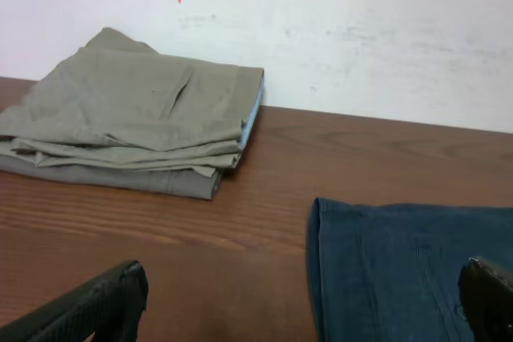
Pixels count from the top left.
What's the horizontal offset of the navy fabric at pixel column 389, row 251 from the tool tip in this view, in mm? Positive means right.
85
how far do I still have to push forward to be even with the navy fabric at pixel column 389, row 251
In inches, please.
7.4
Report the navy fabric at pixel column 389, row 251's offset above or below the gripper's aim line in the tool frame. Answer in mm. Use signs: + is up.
-158
